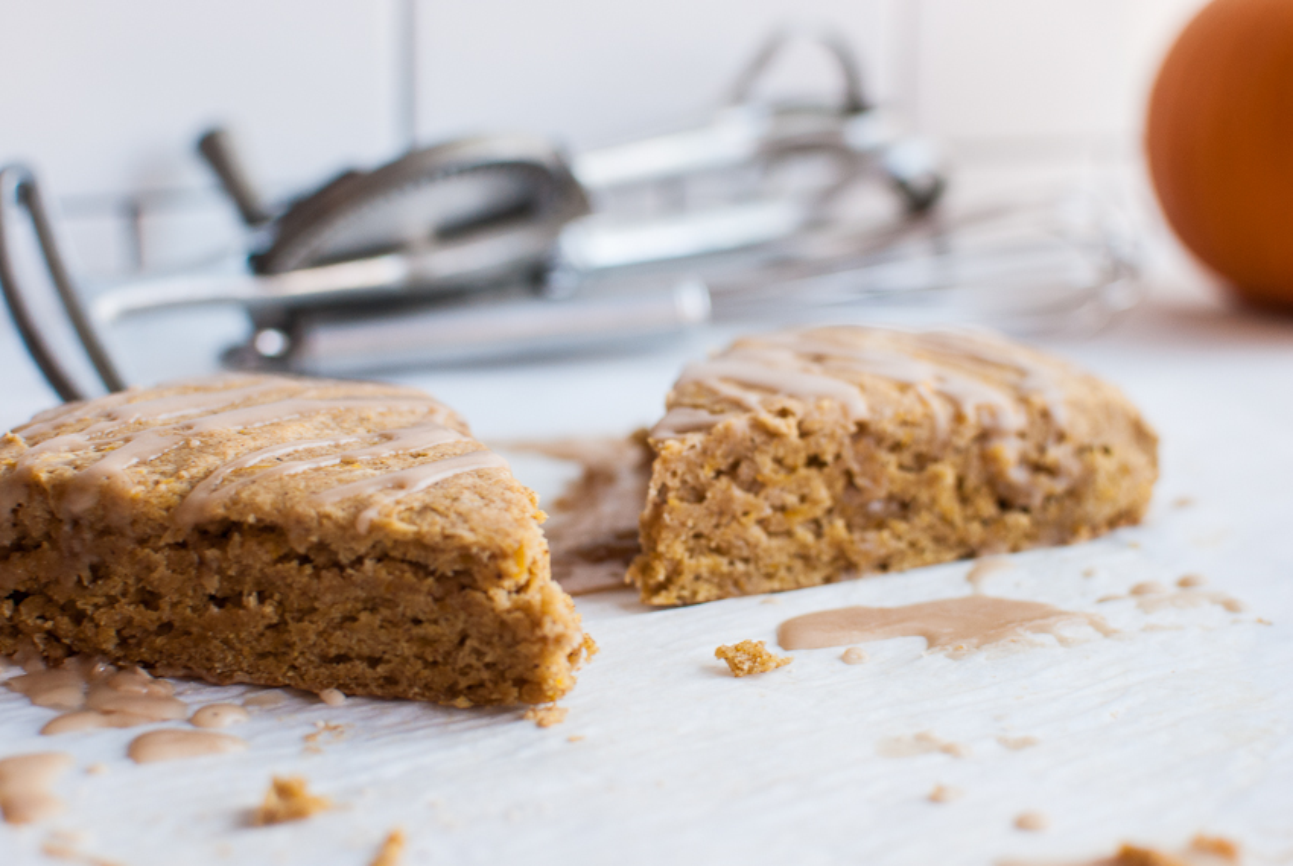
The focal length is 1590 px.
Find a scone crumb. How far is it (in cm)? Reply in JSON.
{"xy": [288, 802], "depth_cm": 21.8}
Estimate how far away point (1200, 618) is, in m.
0.27
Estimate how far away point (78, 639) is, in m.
0.26
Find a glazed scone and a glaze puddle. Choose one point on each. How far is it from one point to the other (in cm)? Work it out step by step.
Glazed scone: at (880, 460), depth ≈ 29.4 cm
Glaze puddle: at (936, 623), depth ≈ 27.3 cm
Offset across the image ≈ 2.8 cm
Depth offset = 29.4 − 27.3 = 2.1 cm
Total distance = √(offset across the image² + depth offset²) = √(2.8² + 2.1²) = 3.5 cm
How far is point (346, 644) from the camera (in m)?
0.25
